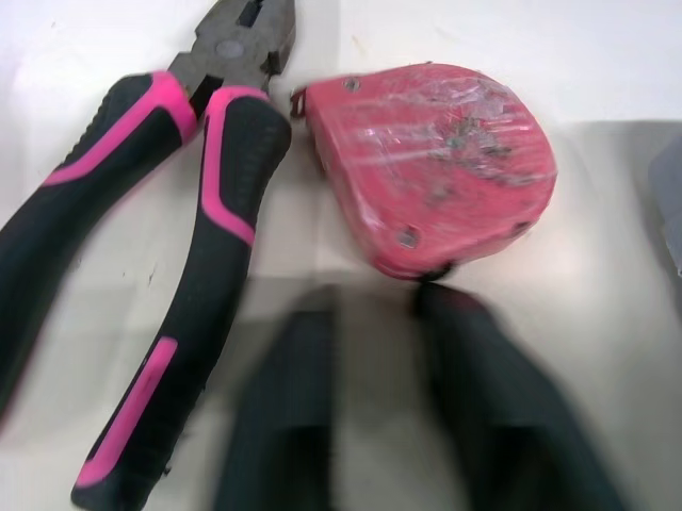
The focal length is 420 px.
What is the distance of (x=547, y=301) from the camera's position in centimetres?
10.4

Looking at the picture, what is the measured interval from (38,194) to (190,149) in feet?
0.129

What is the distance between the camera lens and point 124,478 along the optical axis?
0.068 m

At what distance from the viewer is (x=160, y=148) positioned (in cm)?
10.3

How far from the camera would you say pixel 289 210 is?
0.366ft

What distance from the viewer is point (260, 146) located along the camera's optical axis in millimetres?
98

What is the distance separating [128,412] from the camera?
2.75 inches

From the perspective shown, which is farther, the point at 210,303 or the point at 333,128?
the point at 333,128

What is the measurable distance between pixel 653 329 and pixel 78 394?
13.3 cm

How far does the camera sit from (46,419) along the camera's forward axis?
0.084 meters

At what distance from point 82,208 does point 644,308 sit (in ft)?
0.447

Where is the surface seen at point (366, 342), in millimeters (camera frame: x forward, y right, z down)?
(97, 5, 19)

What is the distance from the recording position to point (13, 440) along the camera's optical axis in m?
0.081

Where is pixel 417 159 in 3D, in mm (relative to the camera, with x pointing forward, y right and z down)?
(100, 17, -24)

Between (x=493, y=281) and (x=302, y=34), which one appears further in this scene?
(x=302, y=34)

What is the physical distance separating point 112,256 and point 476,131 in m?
0.095

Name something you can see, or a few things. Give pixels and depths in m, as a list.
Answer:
- tape measure (437, 169): 0.099 m

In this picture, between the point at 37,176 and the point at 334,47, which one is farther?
the point at 334,47
